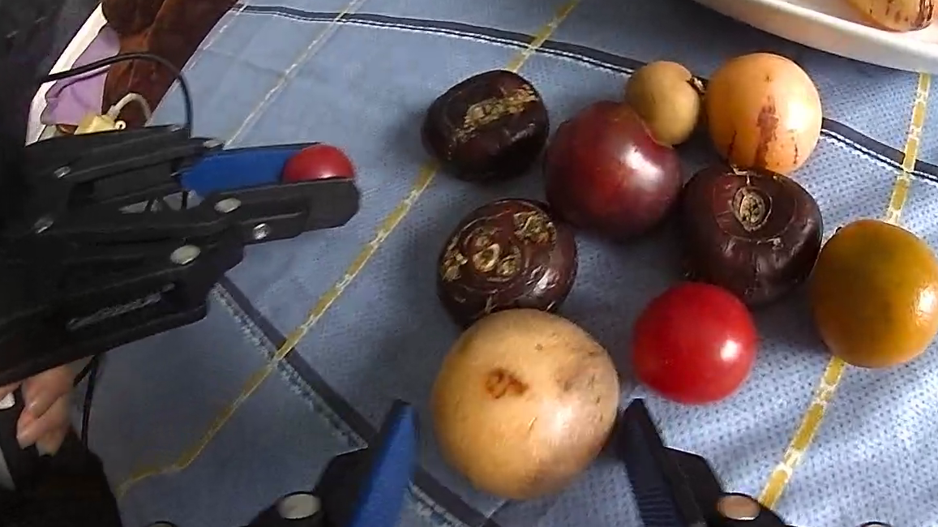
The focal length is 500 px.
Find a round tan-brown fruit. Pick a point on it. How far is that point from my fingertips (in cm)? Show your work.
Where the fingertips would meet: pixel (526, 423), depth ≈ 12.9 cm
Round tan-brown fruit: pixel (524, 392), depth ≈ 10.3 cm
Forward = object depth - fingertip depth = 10.3 - 12.9 = -2.6 cm
Right of the fingertips ≈ 0.0 cm
Down from the fingertips ≈ -1.4 cm
Total distance = sqrt(forward^2 + right^2 + down^2) = sqrt((-2.6)^2 + 0.0^2 + (-1.4)^2) = 3.0 cm
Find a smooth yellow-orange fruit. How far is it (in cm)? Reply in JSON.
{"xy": [875, 286], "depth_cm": 9.4}
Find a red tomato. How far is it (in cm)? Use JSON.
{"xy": [696, 338], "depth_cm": 10.8}
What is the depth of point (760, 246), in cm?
11.7
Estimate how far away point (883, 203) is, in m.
0.127
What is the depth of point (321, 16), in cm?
28.0
